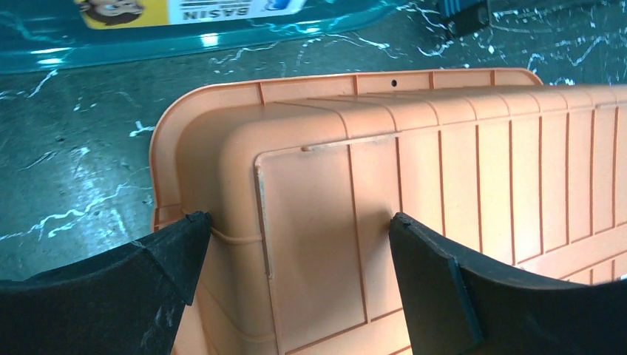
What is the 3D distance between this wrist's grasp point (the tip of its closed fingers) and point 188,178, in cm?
7.1

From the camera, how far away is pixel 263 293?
0.129m

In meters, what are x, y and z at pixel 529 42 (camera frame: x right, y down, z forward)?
(0.222, -0.142, 0.327)

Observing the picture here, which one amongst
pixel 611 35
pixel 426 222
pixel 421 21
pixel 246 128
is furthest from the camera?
pixel 611 35

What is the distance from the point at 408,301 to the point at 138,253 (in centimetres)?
9.4

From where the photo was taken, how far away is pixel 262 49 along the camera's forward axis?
22.5cm

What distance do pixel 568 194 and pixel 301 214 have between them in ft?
0.577

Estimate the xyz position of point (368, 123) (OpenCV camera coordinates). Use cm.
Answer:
(2.4, -2.5, 14.3)

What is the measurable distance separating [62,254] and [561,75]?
1.580ft

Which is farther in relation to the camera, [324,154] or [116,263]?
[324,154]

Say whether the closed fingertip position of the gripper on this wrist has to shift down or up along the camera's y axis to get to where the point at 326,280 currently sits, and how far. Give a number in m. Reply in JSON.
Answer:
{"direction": "down", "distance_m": 0.025}

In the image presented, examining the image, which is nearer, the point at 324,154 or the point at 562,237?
the point at 324,154

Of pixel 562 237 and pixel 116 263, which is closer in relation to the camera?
pixel 116 263

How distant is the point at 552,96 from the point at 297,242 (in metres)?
0.176

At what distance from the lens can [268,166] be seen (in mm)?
126

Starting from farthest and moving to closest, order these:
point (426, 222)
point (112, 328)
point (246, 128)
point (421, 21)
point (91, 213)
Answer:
point (421, 21)
point (91, 213)
point (426, 222)
point (246, 128)
point (112, 328)

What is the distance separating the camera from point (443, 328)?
89 mm

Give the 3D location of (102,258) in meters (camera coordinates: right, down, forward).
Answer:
(-0.060, 0.022, 0.089)

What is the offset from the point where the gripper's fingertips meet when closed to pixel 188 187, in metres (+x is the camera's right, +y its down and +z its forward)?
(-0.063, -0.014, 0.031)

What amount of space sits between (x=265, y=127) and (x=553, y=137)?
0.565ft

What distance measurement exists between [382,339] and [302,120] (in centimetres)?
10.8

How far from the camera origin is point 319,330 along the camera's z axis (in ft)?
0.453

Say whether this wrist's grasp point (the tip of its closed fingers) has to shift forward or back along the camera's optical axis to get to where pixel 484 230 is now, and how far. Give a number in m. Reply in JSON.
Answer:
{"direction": "forward", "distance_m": 0.023}

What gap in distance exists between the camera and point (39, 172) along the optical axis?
7.18 inches

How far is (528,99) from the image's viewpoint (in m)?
0.181

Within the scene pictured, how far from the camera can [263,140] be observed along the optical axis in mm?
126

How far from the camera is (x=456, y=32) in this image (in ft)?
0.913
